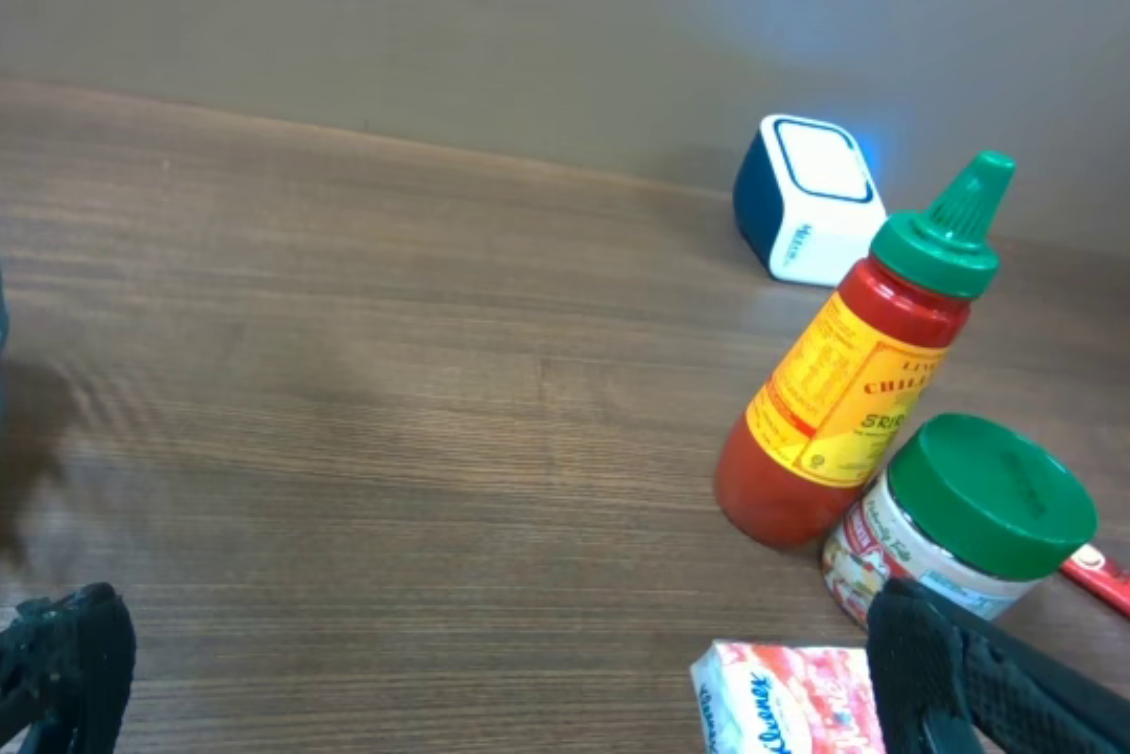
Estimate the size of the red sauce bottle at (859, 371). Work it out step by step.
Physical span ≈ 18.0 cm
Opposite edges: (745, 531), (1009, 161)
Apparent span = √((1009 - 745)² + (531 - 161)²) = 455 px
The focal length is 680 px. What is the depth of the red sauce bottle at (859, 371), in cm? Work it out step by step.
Depth = focal length · physical span / apparent span = 680 · 18.0 / 455 = 26.9 cm
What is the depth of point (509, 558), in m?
0.289
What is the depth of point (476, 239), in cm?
48.1
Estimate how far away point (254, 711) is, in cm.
22.5
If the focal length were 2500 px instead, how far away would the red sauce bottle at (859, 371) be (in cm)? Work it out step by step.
Depth = focal length · physical span / apparent span = 2500 · 18.0 / 455 = 98.9 cm
